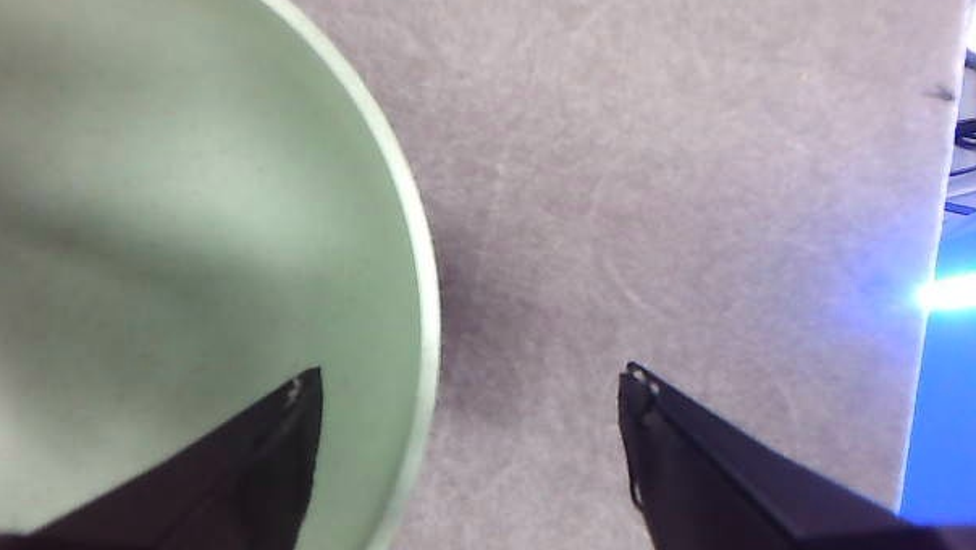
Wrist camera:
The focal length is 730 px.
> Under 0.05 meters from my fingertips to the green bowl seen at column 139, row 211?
Nope.
